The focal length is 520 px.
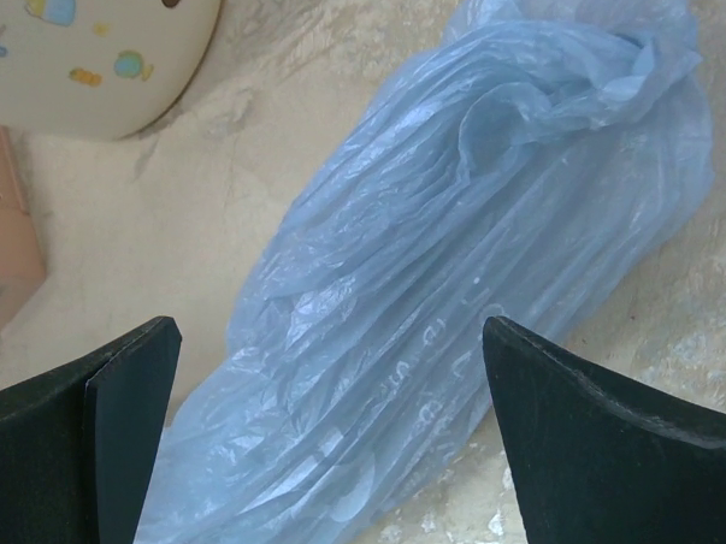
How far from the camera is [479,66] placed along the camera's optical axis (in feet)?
0.547

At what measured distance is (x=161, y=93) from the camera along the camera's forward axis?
328 mm

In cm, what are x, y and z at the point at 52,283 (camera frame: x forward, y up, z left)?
(42.1, -1.0, 26.0)

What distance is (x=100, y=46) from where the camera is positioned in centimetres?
27.7

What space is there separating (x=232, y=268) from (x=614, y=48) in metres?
0.230

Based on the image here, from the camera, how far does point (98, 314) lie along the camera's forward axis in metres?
0.385

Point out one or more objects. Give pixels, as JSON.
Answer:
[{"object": "bag", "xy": [466, 218]}]

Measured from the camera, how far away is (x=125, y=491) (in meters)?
0.109

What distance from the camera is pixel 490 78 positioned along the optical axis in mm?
167

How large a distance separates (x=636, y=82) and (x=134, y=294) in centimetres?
32.9

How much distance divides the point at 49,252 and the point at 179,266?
0.167 meters

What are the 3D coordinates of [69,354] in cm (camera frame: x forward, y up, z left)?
(40.3, -6.6, 23.5)

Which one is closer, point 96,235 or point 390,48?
point 390,48

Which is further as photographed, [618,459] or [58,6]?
[58,6]

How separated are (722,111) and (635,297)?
0.242ft

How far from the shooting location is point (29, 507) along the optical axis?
7.5cm

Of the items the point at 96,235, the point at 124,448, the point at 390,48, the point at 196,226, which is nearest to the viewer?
the point at 124,448

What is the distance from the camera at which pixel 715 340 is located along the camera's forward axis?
0.631 ft
